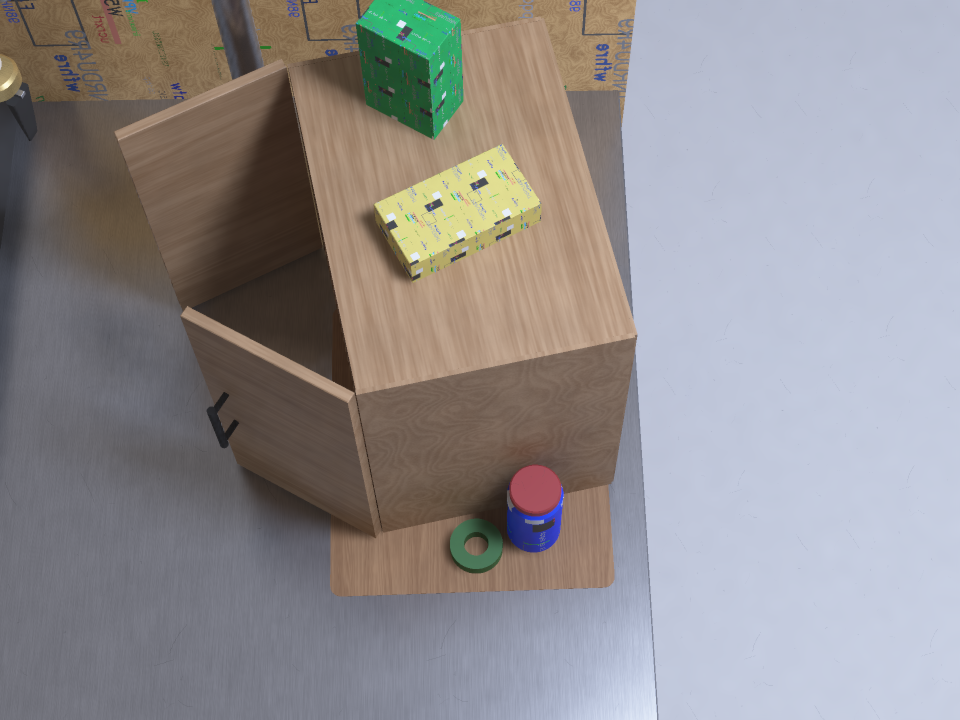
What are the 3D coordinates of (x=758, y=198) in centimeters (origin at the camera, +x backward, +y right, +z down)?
(-339.8, 57.8, -33.5)

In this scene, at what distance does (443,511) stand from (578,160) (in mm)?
516

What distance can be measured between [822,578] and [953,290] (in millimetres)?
683

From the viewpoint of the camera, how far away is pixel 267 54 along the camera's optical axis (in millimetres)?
2345

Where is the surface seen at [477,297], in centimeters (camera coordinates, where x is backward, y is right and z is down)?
(-179.7, -0.3, -6.9)

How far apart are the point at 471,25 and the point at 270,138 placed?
40.3 cm

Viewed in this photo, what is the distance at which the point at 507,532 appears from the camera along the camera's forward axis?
2.129 meters

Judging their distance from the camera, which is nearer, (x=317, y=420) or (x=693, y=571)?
(x=317, y=420)

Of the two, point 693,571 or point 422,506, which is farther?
point 693,571

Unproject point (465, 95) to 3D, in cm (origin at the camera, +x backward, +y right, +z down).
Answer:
(-191.3, -1.7, -30.9)

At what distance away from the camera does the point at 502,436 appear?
193.8 cm

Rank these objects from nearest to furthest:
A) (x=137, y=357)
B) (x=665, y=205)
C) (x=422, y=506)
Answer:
(x=422, y=506), (x=137, y=357), (x=665, y=205)

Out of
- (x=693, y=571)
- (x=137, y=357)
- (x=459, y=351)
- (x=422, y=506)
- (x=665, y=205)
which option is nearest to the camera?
(x=459, y=351)

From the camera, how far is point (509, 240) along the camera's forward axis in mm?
1828

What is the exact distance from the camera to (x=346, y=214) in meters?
1.845

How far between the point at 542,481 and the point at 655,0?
6.215 ft

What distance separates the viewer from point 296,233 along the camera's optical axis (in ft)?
7.402

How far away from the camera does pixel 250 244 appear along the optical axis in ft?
7.287

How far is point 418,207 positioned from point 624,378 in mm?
306

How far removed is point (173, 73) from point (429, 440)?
80.2 cm

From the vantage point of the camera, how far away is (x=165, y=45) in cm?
232.2

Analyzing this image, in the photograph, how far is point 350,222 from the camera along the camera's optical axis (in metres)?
1.841

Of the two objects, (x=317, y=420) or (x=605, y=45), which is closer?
(x=317, y=420)
